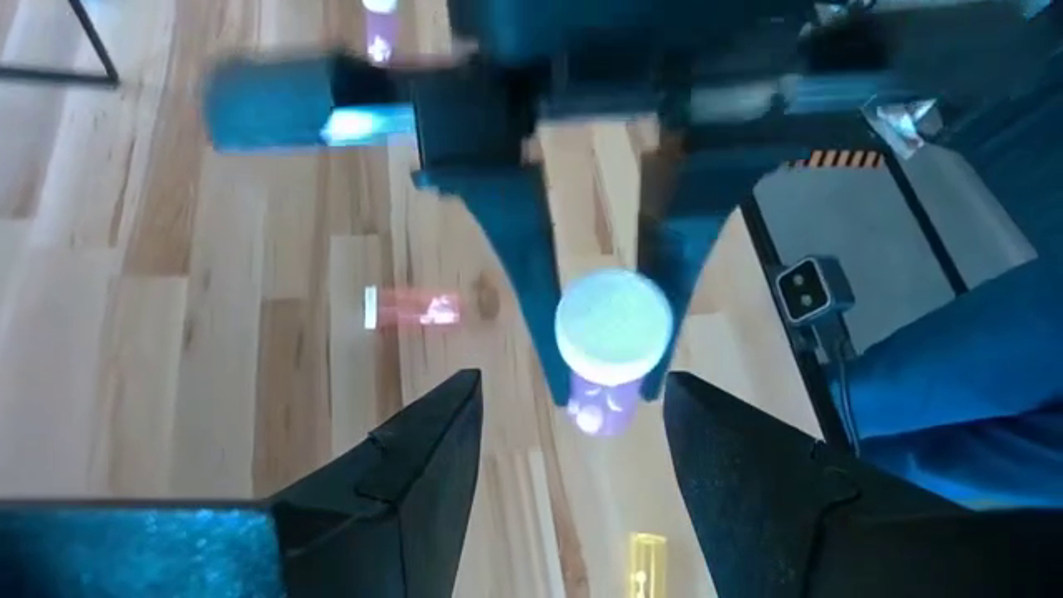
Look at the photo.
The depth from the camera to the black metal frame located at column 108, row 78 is 39 cm.
